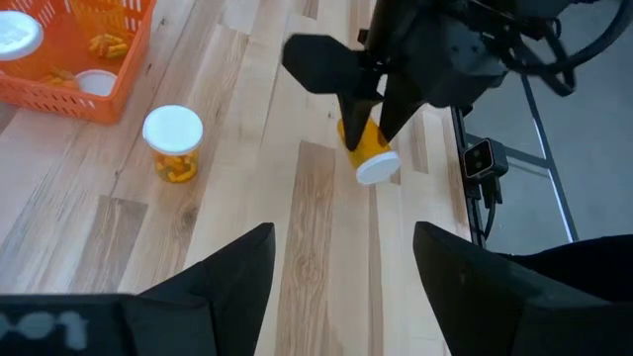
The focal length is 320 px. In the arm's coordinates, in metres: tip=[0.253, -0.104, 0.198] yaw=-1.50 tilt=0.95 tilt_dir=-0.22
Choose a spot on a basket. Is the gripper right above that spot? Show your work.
Basket: pixel (32, 94)
Where the gripper would land: (243, 318)
Offset right in the image ≈ -0.200 m
Offset up in the image ≈ 0.156 m
Image right, in the arm's axes = (cos(yaw), sin(yaw)) = (cos(-1.50), sin(-1.50)) = (0.071, -0.997)
Image up, in the arm's axes = (-sin(yaw), cos(yaw)) = (0.997, 0.071)
Move = offset right × image right + offset up × image up = -0.200 × (0.071, -0.997) + 0.156 × (0.997, 0.071) = (0.141, 0.210) m
Target = tip + move = (0.253, -0.104) + (0.141, 0.210) = (0.394, 0.106) m
Distance to move = √(0.141² + 0.210²) = 0.253 m
Lined up (within 0.02 m)? 0.253 ≥ 0.02, so no
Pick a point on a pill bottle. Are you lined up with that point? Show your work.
Pill bottle: pixel (172, 127)
Where the gripper would land: (243, 318)
Offset right in the image ≈ -0.086 m
Offset up in the image ≈ 0.130 m
Image right, in the arm's axes = (cos(yaw), sin(yaw)) = (cos(-1.50), sin(-1.50)) = (0.071, -0.997)
Image up, in the arm's axes = (-sin(yaw), cos(yaw)) = (0.997, 0.071)
Move = offset right × image right + offset up × image up = -0.086 × (0.071, -0.997) + 0.130 × (0.997, 0.071) = (0.124, 0.095) m
Target = tip + move = (0.253, -0.104) + (0.124, 0.095) = (0.377, -0.009) m
Distance to move = √(0.124² + 0.095²) = 0.156 m
Lined up (within 0.02 m)? 0.156 ≥ 0.02, so no
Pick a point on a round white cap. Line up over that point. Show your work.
Round white cap: pixel (381, 166)
Where the gripper would land: (243, 318)
Offset right in the image ≈ 0.105 m
Offset up in the image ≈ 0.134 m
Image right, in the arm's axes = (cos(yaw), sin(yaw)) = (cos(-1.50), sin(-1.50)) = (0.071, -0.997)
Image up, in the arm's axes = (-sin(yaw), cos(yaw)) = (0.997, 0.071)
Move = offset right × image right + offset up × image up = 0.105 × (0.071, -0.997) + 0.134 × (0.997, 0.071) = (0.141, -0.095) m
Target = tip + move = (0.253, -0.104) + (0.141, -0.095) = (0.394, -0.199) m
Distance to move = √(0.141² + (-0.095)²) = 0.170 m
Lined up already (within 0.02 m)? 0.170 ≥ 0.02, so no
